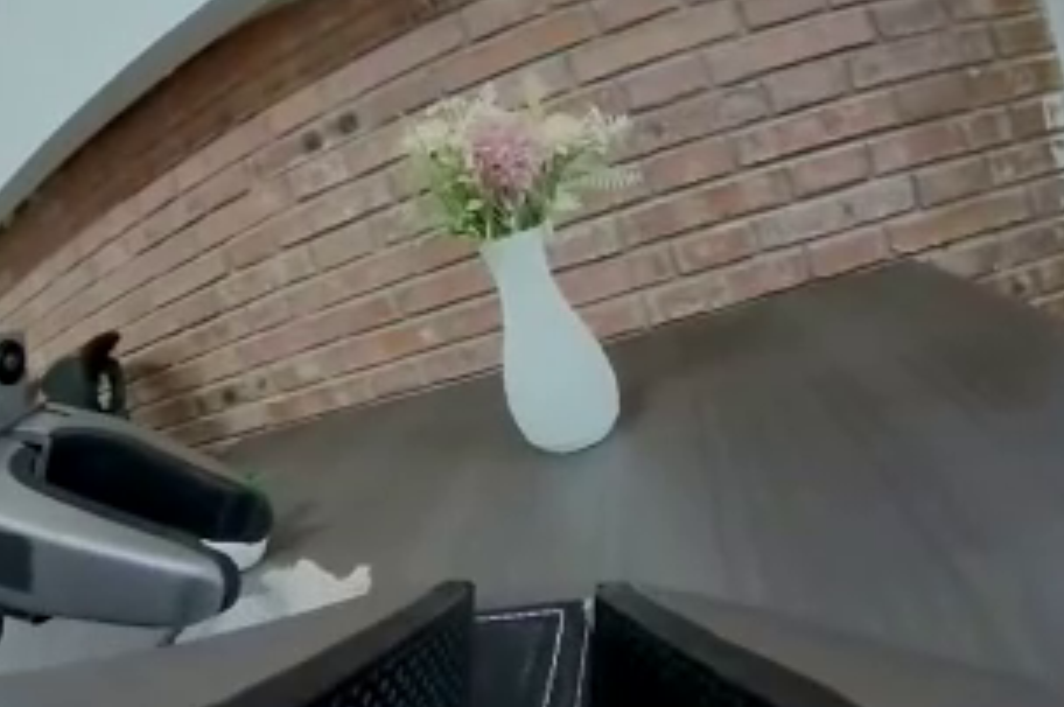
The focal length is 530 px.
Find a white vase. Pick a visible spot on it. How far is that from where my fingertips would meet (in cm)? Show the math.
Where the fingertips would meet: at (500, 577), depth ≈ 10.7 cm
White vase: at (558, 376), depth ≈ 46.5 cm
Forward = object depth − fingertip depth = 46.5 − 10.7 = 35.8 cm
Right of the fingertips ≈ 2.9 cm
Down from the fingertips ≈ -1.1 cm
Straight-line distance = √(forward² + right² + down²) = √(35.8² + 2.9² + (-1.1)²) = 35.9 cm
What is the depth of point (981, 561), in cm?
20.2
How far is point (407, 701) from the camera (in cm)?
7.7
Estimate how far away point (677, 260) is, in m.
0.725
